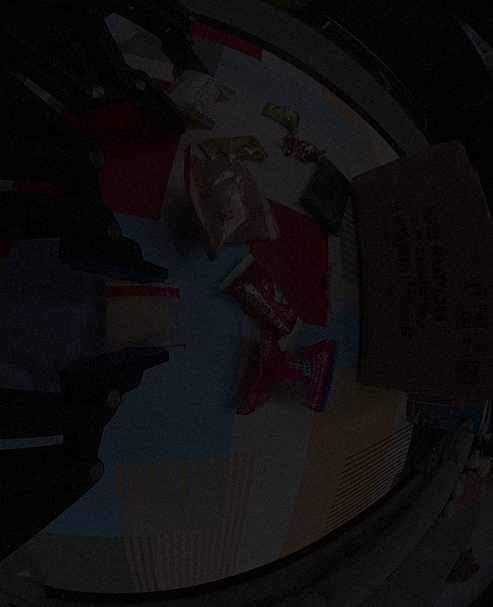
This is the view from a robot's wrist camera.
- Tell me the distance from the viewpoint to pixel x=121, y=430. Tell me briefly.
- Roughly 0.120 metres from the viewpoint.
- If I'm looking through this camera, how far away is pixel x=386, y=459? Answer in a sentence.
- The camera is 0.285 metres from pixel x=386, y=459.
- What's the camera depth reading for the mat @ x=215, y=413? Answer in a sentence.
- The depth is 0.153 metres.
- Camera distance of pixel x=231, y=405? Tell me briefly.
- About 0.160 metres from the camera.
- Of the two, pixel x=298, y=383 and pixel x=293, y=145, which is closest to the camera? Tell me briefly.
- Pixel x=298, y=383, by the look of it.
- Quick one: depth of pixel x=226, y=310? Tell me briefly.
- Estimated at 0.164 metres.
